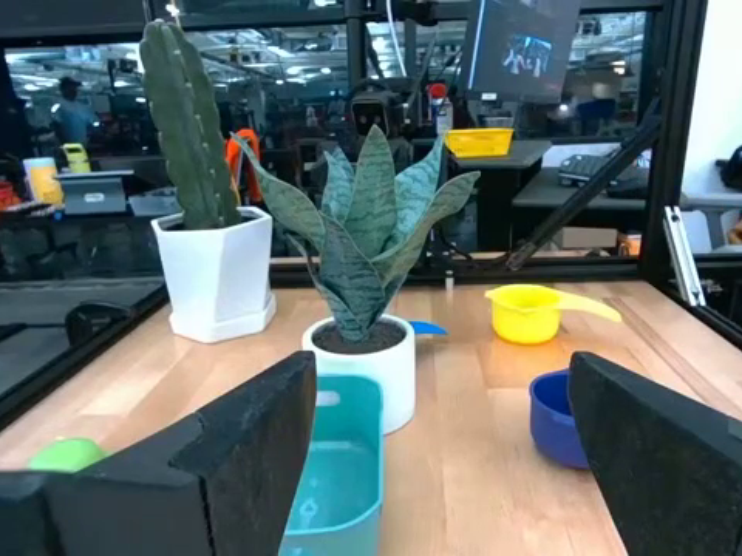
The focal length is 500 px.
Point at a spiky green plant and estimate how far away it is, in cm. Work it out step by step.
Position in the image: (178, 82)
Opposite edges: (159, 131), (218, 117)
Apparent span = sqrt((218 - 159)^2 + (131 - 117)^2) = 61 px
Actual span ≈ 6.6 cm
Depth = focal length * actual span / apparent span = 500 * 6.6 / 61 = 54.1 cm
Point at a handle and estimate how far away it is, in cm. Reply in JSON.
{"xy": [572, 301], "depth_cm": 58.8}
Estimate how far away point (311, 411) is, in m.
0.101
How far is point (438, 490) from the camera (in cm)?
35.7
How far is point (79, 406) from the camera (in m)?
0.477
